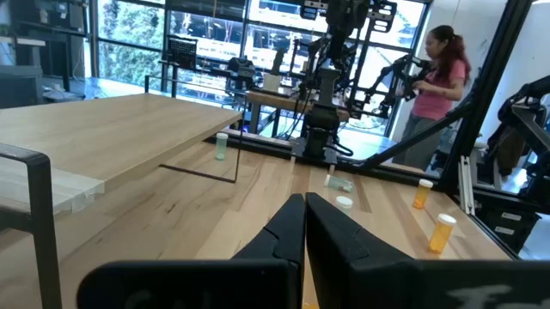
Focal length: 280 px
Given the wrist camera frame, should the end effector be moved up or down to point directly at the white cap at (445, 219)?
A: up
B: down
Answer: B
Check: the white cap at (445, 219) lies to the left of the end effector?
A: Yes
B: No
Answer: B
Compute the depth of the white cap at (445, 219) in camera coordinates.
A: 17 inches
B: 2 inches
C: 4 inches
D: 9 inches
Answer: A
